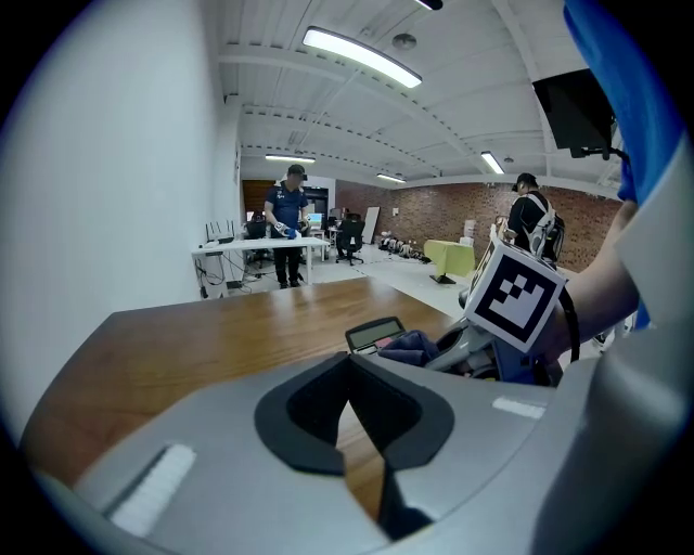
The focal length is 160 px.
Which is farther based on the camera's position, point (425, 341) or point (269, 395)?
point (425, 341)

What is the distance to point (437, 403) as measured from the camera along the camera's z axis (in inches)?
2.00

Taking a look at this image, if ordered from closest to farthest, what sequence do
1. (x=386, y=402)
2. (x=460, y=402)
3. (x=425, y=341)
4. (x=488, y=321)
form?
(x=460, y=402) < (x=386, y=402) < (x=488, y=321) < (x=425, y=341)

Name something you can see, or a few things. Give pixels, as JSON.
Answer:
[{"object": "calculator", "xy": [374, 333]}]

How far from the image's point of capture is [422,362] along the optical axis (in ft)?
0.550

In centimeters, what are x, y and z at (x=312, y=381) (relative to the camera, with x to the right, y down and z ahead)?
(-1.7, 5.3, 7.3)

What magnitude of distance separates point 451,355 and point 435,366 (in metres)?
0.021

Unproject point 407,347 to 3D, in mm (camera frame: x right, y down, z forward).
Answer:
(74, 90, 189)

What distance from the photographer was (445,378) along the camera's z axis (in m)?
0.065

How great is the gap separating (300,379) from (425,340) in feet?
0.555

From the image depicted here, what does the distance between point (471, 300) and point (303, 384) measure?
0.135m

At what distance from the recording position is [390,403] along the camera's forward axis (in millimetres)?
67

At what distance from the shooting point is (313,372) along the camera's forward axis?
7.9 cm

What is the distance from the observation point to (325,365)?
88 millimetres

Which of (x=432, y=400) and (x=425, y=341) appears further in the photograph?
(x=425, y=341)

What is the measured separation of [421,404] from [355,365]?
0.049 m

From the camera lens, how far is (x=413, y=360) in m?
0.168

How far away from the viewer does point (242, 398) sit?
52 mm
